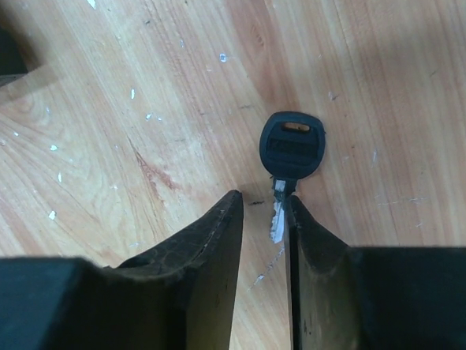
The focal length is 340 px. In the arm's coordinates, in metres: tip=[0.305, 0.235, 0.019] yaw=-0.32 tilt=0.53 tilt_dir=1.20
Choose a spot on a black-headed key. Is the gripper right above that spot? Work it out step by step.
Black-headed key: pixel (292, 146)
Where the gripper would land: (262, 195)
Error right in the image ≈ 0.013 m
Error up in the image ≈ 0.024 m
Image right, in the arm's axes = (cos(yaw), sin(yaw)) = (cos(-0.32), sin(-0.32)) = (0.949, -0.315)
Image up, in the arm's axes = (-sin(yaw), cos(yaw)) = (0.315, 0.949)
Move = error right · image right + error up · image up = 0.013 · (0.949, -0.315) + 0.024 · (0.315, 0.949) = (0.020, 0.019) m
New position = tip + move = (0.305, 0.235) + (0.020, 0.019) = (0.325, 0.254) m
Length of the move = √(0.020² + 0.019²) = 0.028 m
Lined up (within 0.02 m)? 0.028 ≥ 0.02, so no
